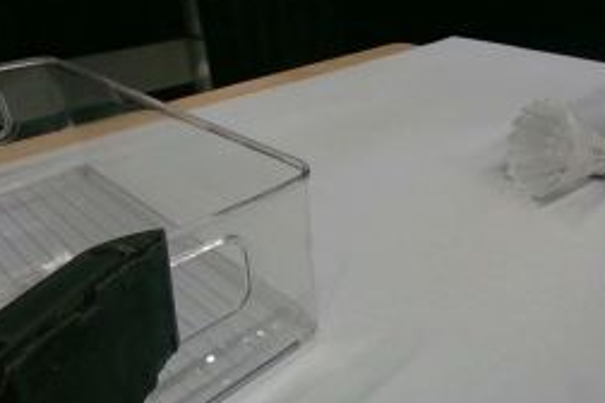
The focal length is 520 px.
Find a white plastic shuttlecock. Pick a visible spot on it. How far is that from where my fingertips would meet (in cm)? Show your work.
Where the fingertips would meet: at (426, 267), depth ≈ 11.4 cm
White plastic shuttlecock: at (560, 154), depth ≈ 32.1 cm
Ahead = object depth - fingertip depth = 32.1 - 11.4 = 20.7 cm
Right of the fingertips ≈ 10.1 cm
Down from the fingertips ≈ -5.6 cm
Distance = √(ahead² + right² + down²) = √(20.7² + 10.1² + (-5.6)²) = 23.7 cm
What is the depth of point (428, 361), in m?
0.216
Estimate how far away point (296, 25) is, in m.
1.732
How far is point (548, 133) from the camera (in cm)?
32.6
